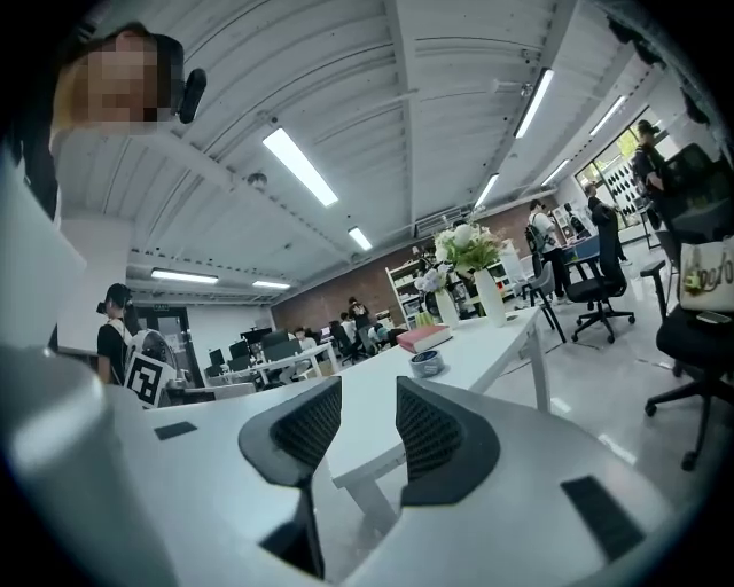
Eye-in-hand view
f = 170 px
Range to the roll? I need it in meters. Answer in JSON.
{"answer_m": 0.41}

Let me know the depth of the spot at (393, 287). I need it in meters. Answer in JSON.
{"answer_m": 4.44}

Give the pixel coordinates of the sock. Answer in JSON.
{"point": null}

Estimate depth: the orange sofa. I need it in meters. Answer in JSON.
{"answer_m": null}

